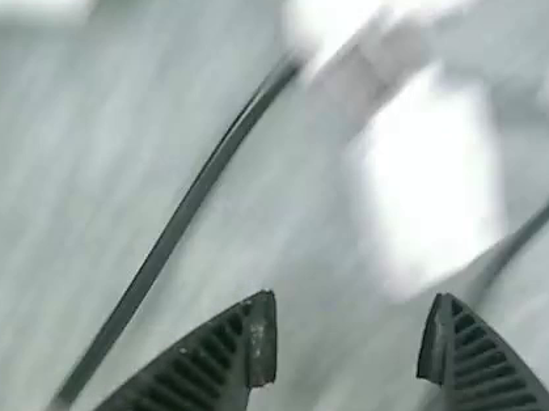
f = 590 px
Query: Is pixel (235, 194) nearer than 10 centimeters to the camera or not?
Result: no
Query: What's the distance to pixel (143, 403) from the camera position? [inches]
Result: Its depth is about 3.7 inches.
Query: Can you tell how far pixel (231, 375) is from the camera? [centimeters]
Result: Depth: 10.1 centimeters.
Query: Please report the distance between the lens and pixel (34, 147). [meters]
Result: I'd say 0.160 meters.
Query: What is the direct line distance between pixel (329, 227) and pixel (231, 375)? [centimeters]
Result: About 9.0 centimeters.
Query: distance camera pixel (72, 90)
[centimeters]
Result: Close to 15.8 centimeters.
